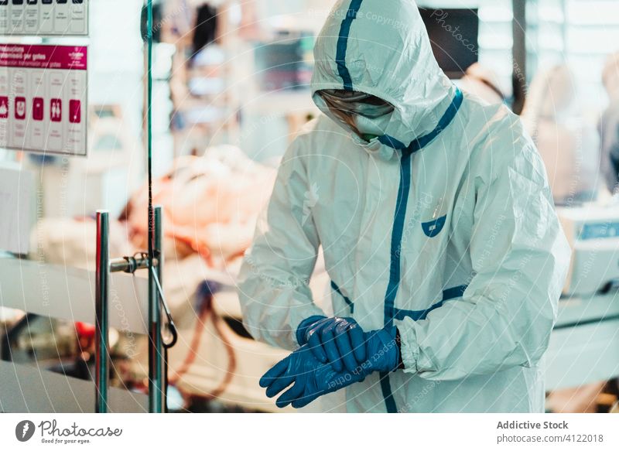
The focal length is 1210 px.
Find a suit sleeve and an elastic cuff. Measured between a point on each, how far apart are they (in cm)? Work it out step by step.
Suit sleeve: at (498, 279), depth ~ 218.9 cm
Elastic cuff: at (408, 348), depth ~ 218.9 cm
Offset in the image plane ~ 20.4 cm
Depth offset = 218.9 - 218.9 = 0.0 cm
Straight-line distance = sqrt(offset in the image plane**2 + depth offset**2) = sqrt(20.4**2 + 0.0**2) = 20.4 cm
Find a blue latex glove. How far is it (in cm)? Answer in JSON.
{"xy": [325, 374], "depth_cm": 224.6}
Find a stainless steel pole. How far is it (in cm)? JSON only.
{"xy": [155, 329], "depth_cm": 255.9}
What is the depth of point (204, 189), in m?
3.06
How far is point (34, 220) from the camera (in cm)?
272.2
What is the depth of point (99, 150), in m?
2.71
